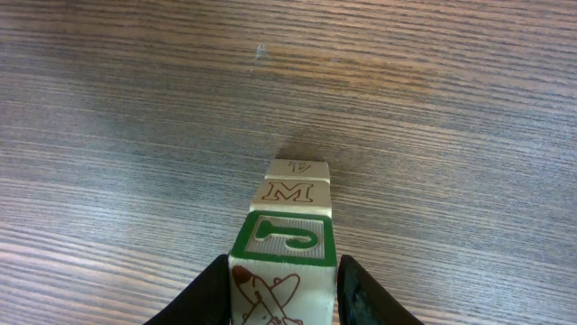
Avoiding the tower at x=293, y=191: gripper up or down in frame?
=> Down
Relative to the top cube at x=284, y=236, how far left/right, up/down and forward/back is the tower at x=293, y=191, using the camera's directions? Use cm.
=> 0cm to the right, 1cm up, 3cm forward
